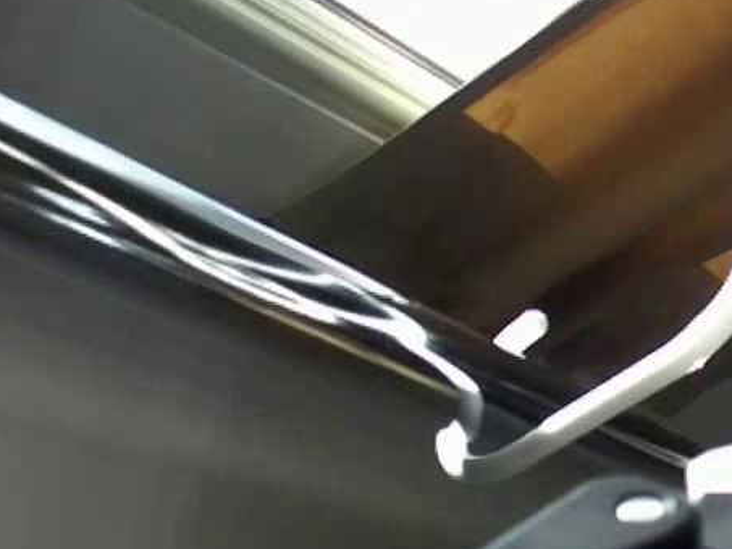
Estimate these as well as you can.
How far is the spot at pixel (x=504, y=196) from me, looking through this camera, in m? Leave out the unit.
1.064
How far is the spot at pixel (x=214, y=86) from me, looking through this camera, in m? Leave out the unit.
1.103
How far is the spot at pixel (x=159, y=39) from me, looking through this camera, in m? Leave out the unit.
1.075
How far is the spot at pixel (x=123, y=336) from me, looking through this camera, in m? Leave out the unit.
1.292
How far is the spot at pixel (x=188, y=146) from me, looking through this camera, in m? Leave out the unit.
1.152
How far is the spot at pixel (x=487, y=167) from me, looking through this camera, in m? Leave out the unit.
1.037
